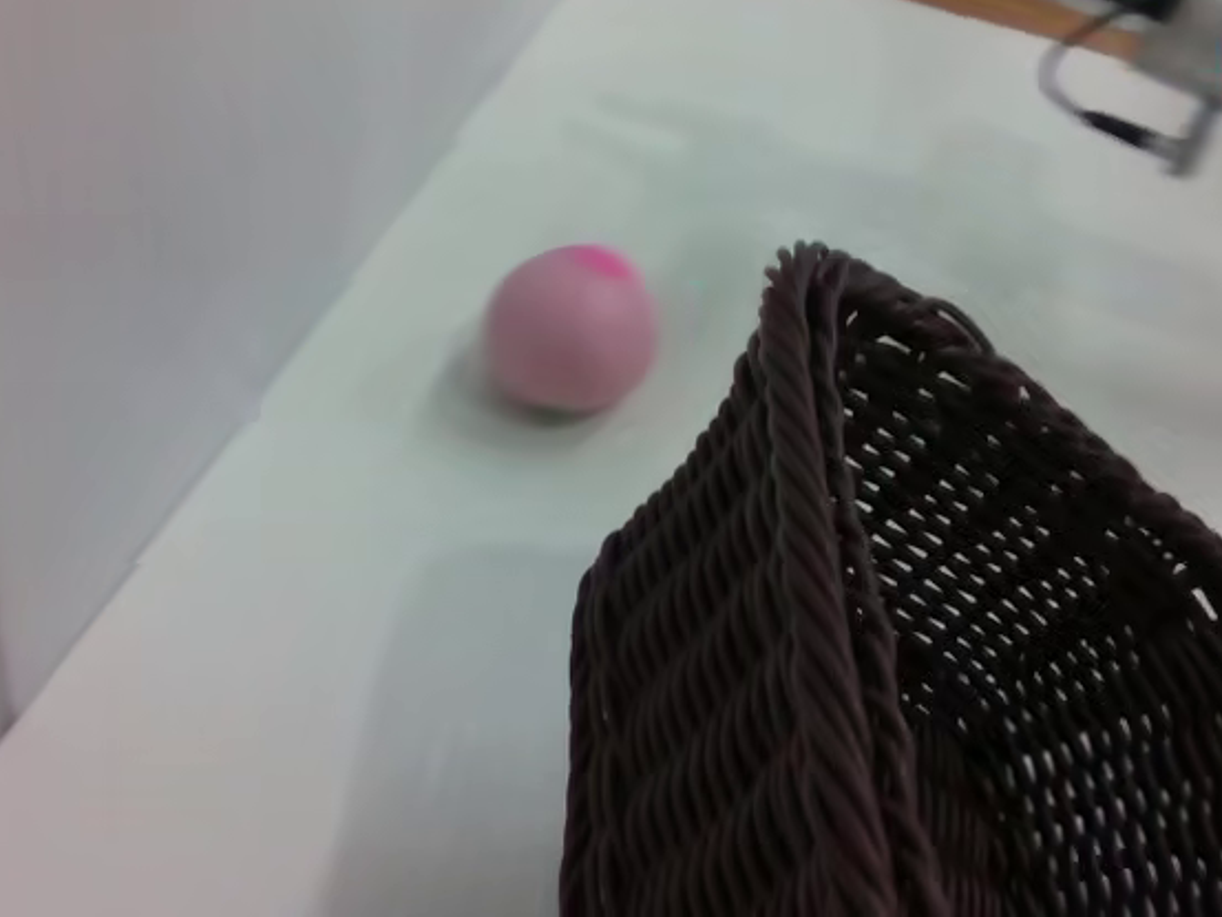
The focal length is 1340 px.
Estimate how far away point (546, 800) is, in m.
0.40
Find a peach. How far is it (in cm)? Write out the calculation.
Pixel: (569, 330)
Opposite edges: (482, 330), (659, 330)
Apparent size = 659 - 482 = 177 px
Real size ≈ 6.6 cm
Depth = focal length · real size / apparent size = 1340 · 6.6 / 177 = 50.0 cm
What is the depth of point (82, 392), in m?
0.37
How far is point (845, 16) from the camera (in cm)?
77.3
